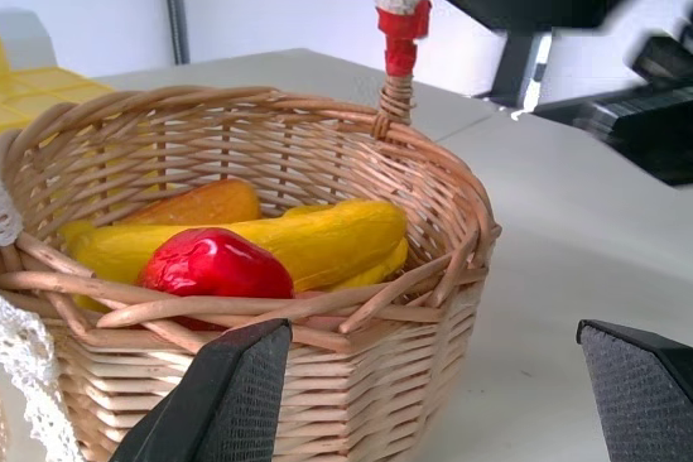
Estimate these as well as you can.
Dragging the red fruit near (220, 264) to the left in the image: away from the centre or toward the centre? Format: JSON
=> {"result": "away from the centre"}
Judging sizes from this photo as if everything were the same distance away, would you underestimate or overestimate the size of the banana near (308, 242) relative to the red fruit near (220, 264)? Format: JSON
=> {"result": "underestimate"}
